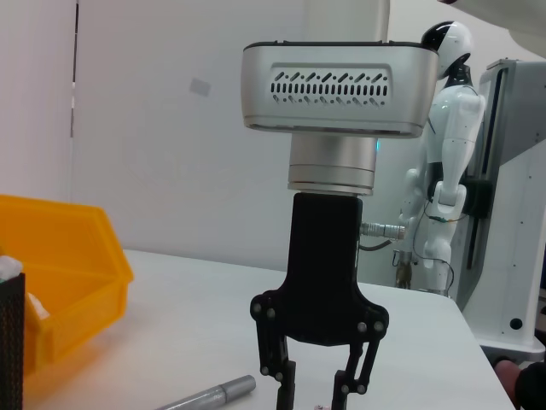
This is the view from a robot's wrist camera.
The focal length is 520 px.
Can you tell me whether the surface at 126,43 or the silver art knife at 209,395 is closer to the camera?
the silver art knife at 209,395
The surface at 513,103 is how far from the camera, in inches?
about 72 in
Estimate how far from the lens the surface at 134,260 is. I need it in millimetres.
about 767 mm
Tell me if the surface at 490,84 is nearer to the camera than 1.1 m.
no
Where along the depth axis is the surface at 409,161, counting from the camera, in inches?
about 98 in
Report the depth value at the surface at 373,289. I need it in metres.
about 0.73 m
